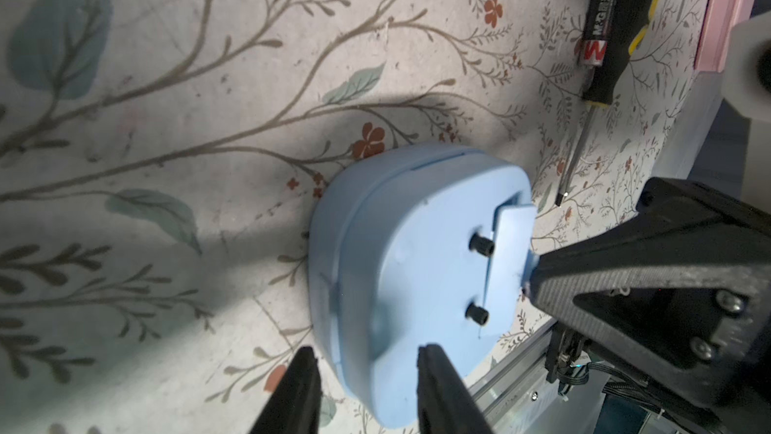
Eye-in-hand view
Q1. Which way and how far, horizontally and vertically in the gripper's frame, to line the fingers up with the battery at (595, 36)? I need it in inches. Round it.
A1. You'd move 6 inches to the right and 3 inches up.

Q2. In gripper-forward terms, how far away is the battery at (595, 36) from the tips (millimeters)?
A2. 157 millimeters from the fingertips.

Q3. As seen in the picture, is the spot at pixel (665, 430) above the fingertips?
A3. No.

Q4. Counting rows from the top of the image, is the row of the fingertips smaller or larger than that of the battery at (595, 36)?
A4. The row number is larger for the fingertips.

